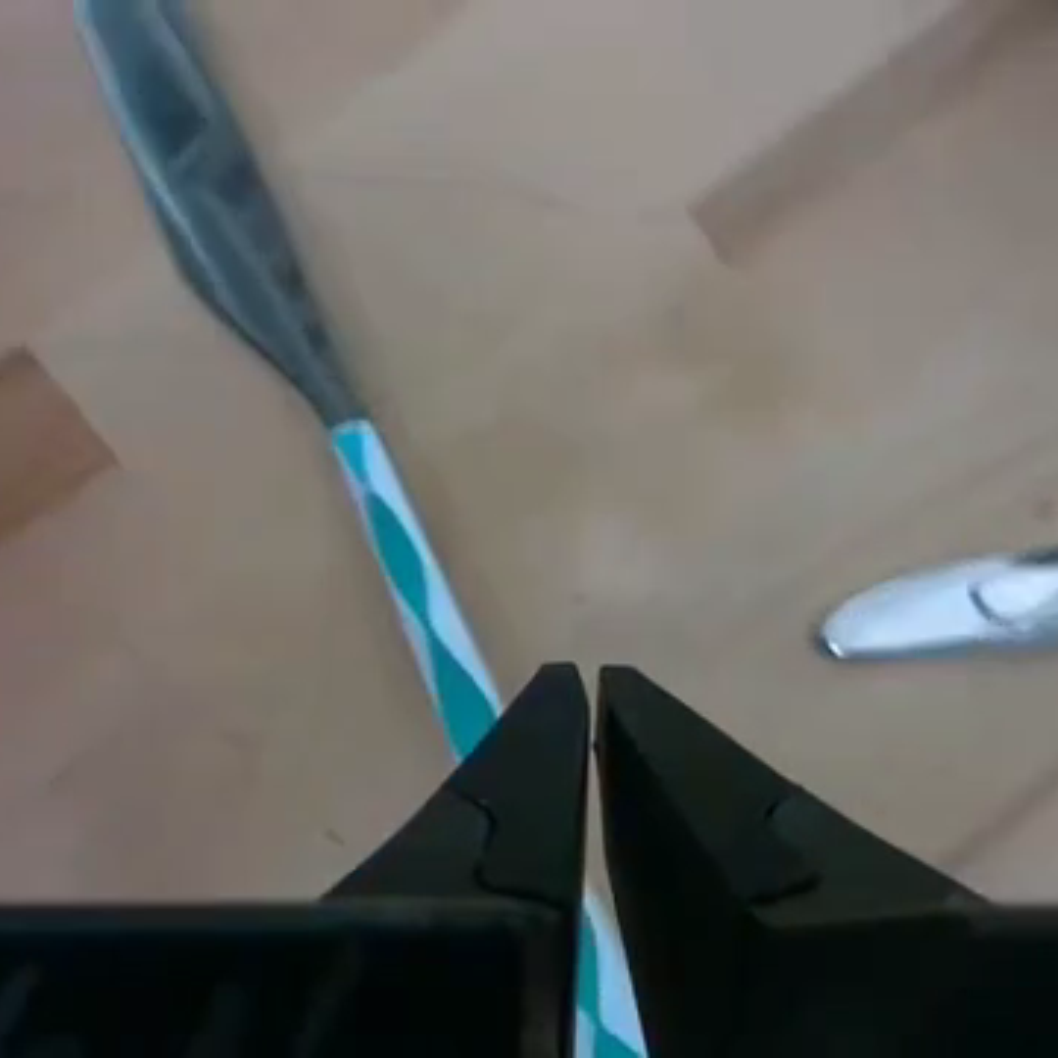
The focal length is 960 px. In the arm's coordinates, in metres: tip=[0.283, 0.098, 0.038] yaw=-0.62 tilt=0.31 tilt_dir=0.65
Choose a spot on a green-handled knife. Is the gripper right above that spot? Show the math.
Green-handled knife: at (198, 174)
Where the gripper would land: (540, 638)
Offset right in the image ≈ -0.053 m
Offset up in the image ≈ 0.073 m
Image right, in the arm's axes = (cos(yaw), sin(yaw)) = (cos(-0.62), sin(-0.62)) = (0.814, -0.581)
Image up, in the arm's axes = (-sin(yaw), cos(yaw)) = (0.581, 0.814)
Move = offset right × image right + offset up × image up = -0.053 × (0.814, -0.581) + 0.073 × (0.581, 0.814) = (-0.001, 0.090) m
Goal = tip + move = (0.283, 0.098) + (-0.001, 0.090) = (0.282, 0.188) m
Distance to move = √((-0.001)² + 0.090²) = 0.090 m
Lined up (within 0.02 m)? 0.090 ≥ 0.02, so no
